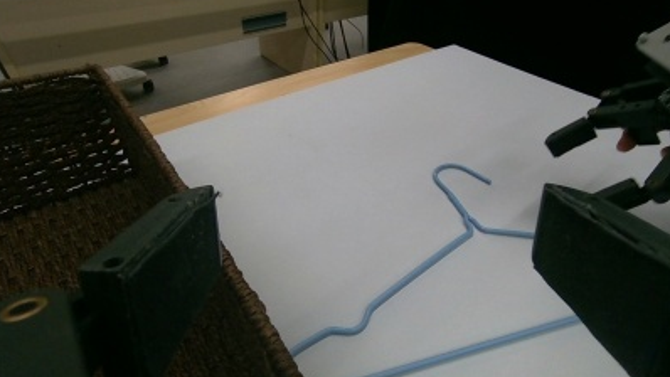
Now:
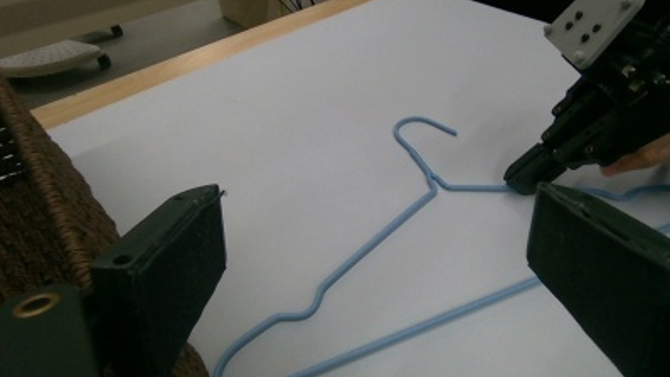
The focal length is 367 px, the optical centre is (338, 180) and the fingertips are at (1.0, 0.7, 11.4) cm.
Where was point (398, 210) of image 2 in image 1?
[437, 246]
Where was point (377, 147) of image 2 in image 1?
[418, 188]
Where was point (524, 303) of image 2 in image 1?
[558, 341]
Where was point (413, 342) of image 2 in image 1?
[453, 365]
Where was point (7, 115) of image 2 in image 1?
[130, 119]
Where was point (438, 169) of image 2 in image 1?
[474, 212]
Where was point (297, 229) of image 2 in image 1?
[345, 254]
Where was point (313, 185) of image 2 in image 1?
[360, 217]
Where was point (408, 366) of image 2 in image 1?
out of view
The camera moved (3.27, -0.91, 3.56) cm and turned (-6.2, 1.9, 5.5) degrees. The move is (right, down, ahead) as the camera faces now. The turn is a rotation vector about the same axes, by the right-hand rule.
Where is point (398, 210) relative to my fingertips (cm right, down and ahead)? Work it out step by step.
In image 1: (437, 246)
Lens distortion: small
Corrected for the turn = (437, 246) rotated by (6.2, -1.9, -5.5) degrees = (427, 196)
Shift in x = 427 - 398 = 29 px
Pixels from centre = 427 - 338 = 89 px
Depth = (focal length × move right - pixels from centre × move ahead) / shift = (367 × 3.27 - 89 × 3.56) / 29 = (1200.09 - 316.84) / 29 = 883.25 / 29 = 30.5 cm
Right of the camera = (x - centre x) × depth / focal length = (398 - 338) × 30.5 / 367 = 5.0 cm
Down from the camera = (y - centre y) × depth / focal length = (210 - 180) × 30.5 / 367 = 2.5 cm
Offset = (right, down, depth) - fingertips = (5.0, 2.5, 30.5) - (1.0, 0.7, 11.4) = (4.0, 1.8, 19.1) cm
Between the fingers? no
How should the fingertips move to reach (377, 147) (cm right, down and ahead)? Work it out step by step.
In image 1: (418, 188)
Lens distortion: small
Corrected for the turn = (418, 188) rotated by (6.2, -1.9, -5.5) degrees = (404, 141)
Shift in x = 404 - 377 = 27 px
Pixels from centre = 404 - 338 = 66 px
Depth = (focal length × move right - pixels from centre × move ahead) / shift = (367 × 3.27 - 66 × 3.56) / 27 = (1200.09 - 234.96) / 27 = 965.13 / 27 = 35.7 cm
Right of the camera = (x - centre x) × depth / focal length = (377 - 338) × 35.7 / 367 = 3.8 cm
Down from the camera = (y - centre y) × depth / focal length = (147 - 180) × 35.7 / 367 = -3.2 cm
Offset = (right, down, depth) - fingertips = (3.8, -3.2, 35.7) - (1.0, 0.7, 11.4) = (2.8, -3.9, 24.3) cm
Between the fingers? no
